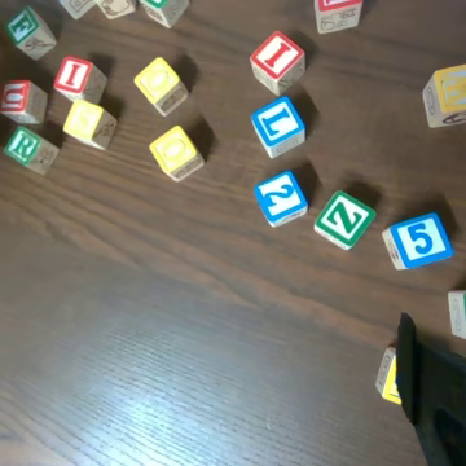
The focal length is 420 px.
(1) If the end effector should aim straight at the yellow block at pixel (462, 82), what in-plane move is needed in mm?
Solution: right by 190, up by 47
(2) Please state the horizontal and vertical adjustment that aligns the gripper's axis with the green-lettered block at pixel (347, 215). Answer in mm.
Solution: right by 118, down by 37
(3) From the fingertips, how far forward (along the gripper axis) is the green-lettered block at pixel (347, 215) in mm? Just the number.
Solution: 193
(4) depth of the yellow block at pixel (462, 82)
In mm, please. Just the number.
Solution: 273
